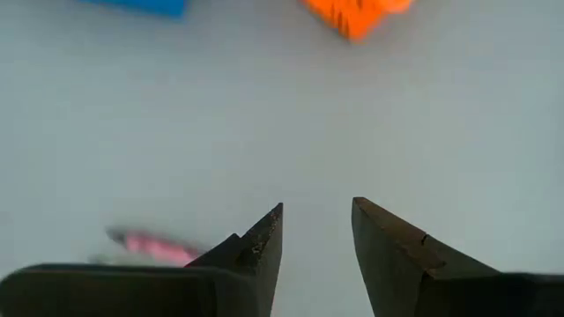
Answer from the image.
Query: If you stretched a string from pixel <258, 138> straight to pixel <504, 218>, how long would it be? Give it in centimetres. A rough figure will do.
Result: roughly 18 centimeters
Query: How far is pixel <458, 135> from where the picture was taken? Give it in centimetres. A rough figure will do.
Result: roughly 20 centimeters
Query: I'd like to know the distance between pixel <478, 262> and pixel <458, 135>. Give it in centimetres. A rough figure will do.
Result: roughly 17 centimeters
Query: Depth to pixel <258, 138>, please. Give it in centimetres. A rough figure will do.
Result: roughly 18 centimeters
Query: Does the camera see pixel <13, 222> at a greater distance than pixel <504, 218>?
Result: nope
